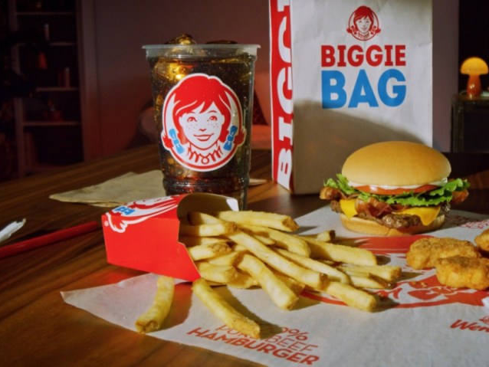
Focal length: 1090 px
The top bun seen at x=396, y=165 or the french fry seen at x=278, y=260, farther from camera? The top bun lies farther out.
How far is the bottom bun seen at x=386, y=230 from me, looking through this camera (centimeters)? Close to 98.2 cm.
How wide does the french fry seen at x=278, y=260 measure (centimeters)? 1.0 cm or so.
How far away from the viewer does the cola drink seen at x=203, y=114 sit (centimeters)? It's roughly 93.9 cm from the lens.
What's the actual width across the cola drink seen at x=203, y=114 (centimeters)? The cola drink seen at x=203, y=114: about 8.5 cm.
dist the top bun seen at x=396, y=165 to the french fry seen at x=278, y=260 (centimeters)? It's about 25.1 cm.
